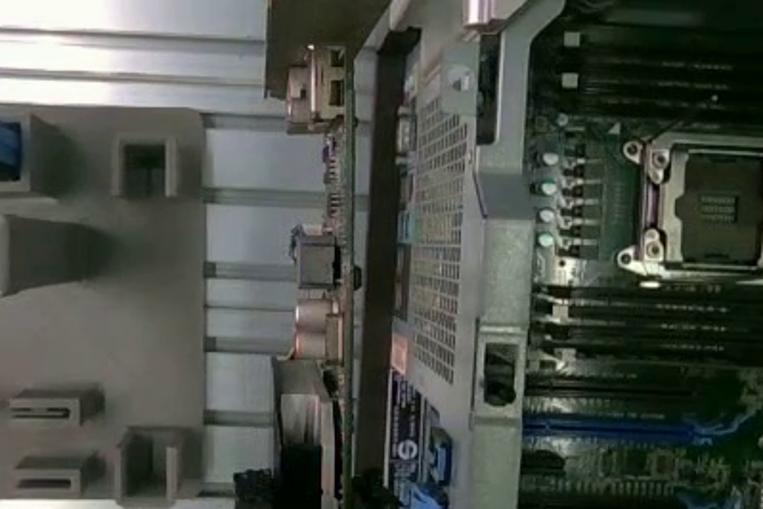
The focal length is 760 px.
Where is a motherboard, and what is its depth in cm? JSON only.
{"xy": [704, 465], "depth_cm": 39.0}
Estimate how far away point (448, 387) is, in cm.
27.1
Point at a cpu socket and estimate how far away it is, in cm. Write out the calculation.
Location: (721, 207)
Edge pixels: (713, 279), (721, 136)
Apparent size = sqrt((721 - 713)^2 + (279 - 136)^2) = 143 px
Actual size: about 7.4 cm
Depth = focal length * actual size / apparent size = 760 * 7.4 / 143 = 39.3 cm
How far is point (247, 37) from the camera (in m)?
0.401
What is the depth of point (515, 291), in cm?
23.6
